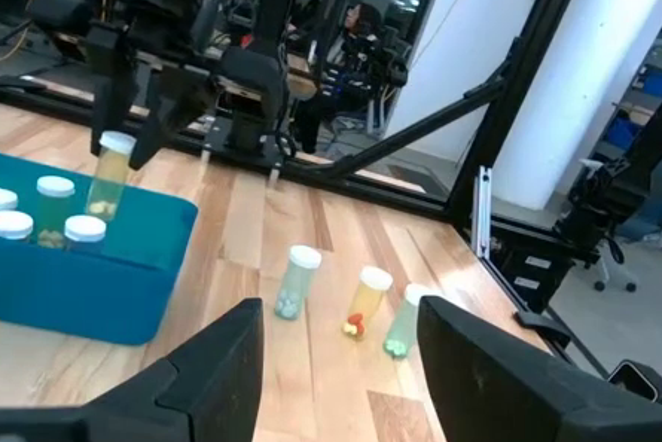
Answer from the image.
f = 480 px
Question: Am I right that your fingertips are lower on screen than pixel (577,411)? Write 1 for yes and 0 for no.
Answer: 0

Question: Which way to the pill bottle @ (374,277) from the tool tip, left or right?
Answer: right

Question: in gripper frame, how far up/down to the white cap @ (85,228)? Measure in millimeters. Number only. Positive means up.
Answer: -55

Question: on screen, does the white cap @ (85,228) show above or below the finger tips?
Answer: above

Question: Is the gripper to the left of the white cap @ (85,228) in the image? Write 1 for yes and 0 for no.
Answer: 0

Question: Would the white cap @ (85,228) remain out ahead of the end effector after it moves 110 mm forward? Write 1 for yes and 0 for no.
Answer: 1

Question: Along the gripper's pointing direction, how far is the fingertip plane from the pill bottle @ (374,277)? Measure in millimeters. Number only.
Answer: 277

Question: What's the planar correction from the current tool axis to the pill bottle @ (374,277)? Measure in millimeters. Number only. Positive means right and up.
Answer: 50, -118

